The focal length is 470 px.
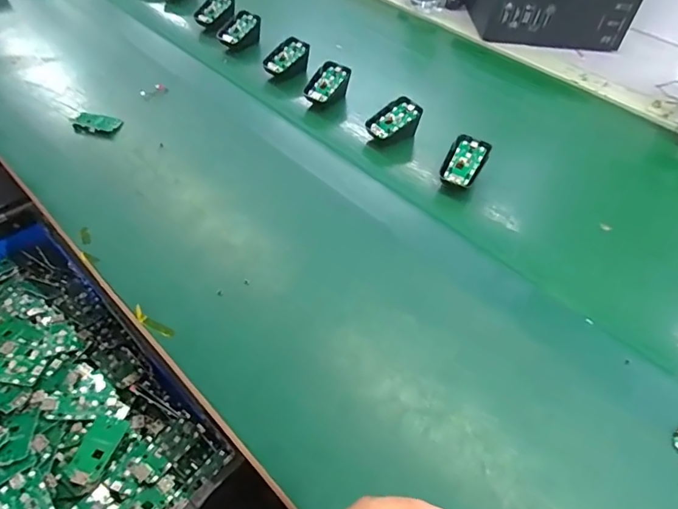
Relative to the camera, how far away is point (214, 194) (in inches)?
20.73

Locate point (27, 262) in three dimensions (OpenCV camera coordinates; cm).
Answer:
(-39.6, 1.0, 60.3)

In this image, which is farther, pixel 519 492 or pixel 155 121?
pixel 155 121

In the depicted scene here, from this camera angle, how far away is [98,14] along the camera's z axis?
899 millimetres

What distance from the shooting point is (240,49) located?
751mm

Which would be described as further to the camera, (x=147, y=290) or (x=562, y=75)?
(x=562, y=75)

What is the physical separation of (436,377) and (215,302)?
210 millimetres

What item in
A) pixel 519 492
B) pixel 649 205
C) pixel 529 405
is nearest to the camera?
pixel 519 492

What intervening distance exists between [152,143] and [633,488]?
0.589 metres

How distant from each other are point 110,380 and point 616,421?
47.2cm

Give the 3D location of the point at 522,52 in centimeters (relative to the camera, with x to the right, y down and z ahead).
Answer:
(31.1, -34.3, 80.3)

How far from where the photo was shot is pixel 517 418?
0.378 meters

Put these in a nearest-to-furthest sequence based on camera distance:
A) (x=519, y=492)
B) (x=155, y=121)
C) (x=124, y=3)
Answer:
(x=519, y=492)
(x=155, y=121)
(x=124, y=3)

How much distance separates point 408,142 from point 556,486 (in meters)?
0.418

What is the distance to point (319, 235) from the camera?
1.624ft

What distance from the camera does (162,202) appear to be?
0.511m

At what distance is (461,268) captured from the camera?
0.485 m

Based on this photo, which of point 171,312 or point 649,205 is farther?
point 649,205

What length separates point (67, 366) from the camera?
486 mm

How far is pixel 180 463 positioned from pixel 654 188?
2.388 ft

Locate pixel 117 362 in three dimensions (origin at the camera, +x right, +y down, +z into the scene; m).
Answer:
(-0.237, 0.115, 0.506)

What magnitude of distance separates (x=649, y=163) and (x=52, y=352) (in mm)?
822

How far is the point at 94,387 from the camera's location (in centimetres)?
48.0
